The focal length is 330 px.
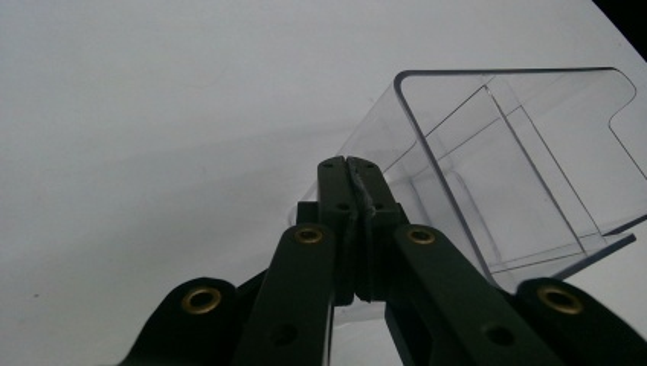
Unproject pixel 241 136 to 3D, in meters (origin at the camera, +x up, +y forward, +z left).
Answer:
(0.025, 0.177, 0.044)

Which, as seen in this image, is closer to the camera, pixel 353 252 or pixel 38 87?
pixel 353 252

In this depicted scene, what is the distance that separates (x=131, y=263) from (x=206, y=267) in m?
0.029

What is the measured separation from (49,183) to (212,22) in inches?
5.02

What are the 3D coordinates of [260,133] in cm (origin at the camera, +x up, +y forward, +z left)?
(2.7, 18.2, 3.5)

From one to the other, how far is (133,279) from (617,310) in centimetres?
29.6

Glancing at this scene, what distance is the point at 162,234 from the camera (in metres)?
0.143

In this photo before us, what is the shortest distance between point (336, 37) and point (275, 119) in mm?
92

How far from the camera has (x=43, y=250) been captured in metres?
0.126

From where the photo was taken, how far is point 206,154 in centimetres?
16.6

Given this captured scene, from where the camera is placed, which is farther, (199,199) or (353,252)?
(199,199)

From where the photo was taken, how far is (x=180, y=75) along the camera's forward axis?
17.9 cm

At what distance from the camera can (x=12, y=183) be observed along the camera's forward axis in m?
0.131

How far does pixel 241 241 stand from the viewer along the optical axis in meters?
0.154

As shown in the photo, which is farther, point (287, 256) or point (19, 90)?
point (19, 90)

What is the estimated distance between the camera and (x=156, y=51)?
17.9 cm

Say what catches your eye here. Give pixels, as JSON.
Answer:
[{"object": "clear organizer", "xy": [519, 151]}]

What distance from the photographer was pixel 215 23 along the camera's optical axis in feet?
0.664
